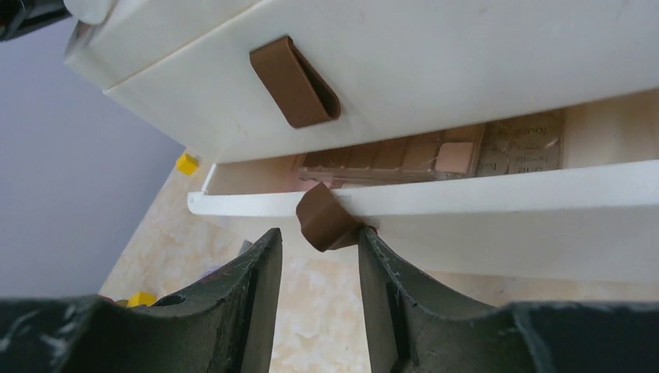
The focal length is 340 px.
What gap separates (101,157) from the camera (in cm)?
60.8

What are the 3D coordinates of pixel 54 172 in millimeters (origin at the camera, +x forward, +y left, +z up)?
(561, 465, 28)

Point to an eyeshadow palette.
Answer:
(435, 151)

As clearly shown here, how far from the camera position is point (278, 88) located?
129 millimetres

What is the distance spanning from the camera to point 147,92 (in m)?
0.164

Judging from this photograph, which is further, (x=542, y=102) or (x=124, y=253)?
(x=124, y=253)

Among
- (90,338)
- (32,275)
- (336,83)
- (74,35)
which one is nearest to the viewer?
(90,338)

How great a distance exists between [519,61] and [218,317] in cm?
11.9

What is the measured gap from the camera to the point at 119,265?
58.4 cm

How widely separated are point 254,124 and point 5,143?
58.1cm

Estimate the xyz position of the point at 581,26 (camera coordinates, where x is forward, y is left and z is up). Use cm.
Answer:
(9.8, -7.4, 4.8)

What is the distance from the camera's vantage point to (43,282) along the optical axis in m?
0.566

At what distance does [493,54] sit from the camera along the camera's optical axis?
112 mm

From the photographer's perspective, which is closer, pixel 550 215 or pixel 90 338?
pixel 90 338

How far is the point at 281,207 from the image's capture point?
17.7 cm

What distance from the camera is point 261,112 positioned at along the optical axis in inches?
6.15
